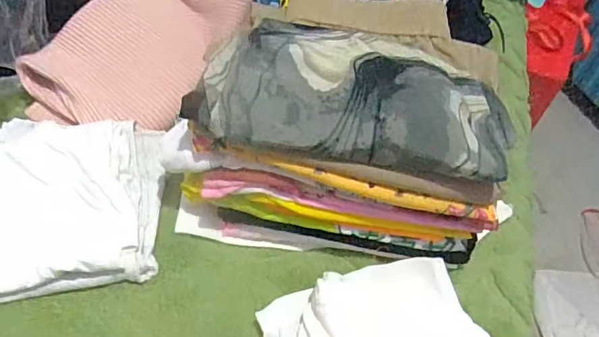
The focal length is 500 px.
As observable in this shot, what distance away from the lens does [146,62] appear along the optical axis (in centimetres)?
63.0

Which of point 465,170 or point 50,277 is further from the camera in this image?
point 50,277

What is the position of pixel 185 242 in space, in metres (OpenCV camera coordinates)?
(-0.119, 0.078, 0.517)

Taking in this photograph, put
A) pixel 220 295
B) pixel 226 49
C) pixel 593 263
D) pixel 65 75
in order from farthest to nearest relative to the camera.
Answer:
pixel 593 263 > pixel 65 75 > pixel 220 295 > pixel 226 49

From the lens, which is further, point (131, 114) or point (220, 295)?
point (131, 114)

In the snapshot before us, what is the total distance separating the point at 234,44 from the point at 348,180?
0.157 metres

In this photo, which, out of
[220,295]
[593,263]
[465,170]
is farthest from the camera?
[593,263]

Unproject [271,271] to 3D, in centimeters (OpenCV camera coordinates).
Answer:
(-2.9, 10.7, 51.7)

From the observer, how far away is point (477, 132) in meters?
0.400

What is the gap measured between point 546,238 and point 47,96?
0.993 meters

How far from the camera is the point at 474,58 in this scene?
510 mm

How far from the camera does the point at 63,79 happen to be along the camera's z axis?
0.569 m

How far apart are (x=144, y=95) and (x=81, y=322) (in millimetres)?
274

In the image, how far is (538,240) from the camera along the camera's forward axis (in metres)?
1.082

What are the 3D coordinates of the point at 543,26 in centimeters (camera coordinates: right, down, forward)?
(50.0, -29.1, 101.5)

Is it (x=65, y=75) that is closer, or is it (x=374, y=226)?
(x=374, y=226)

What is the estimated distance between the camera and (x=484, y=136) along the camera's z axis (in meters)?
0.398

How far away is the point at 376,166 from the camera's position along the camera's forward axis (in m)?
0.408

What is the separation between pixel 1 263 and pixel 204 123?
253mm

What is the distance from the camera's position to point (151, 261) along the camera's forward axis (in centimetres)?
49.9

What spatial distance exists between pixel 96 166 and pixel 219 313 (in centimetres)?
19.6

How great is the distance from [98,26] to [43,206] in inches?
9.67

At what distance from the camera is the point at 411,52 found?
0.439 meters
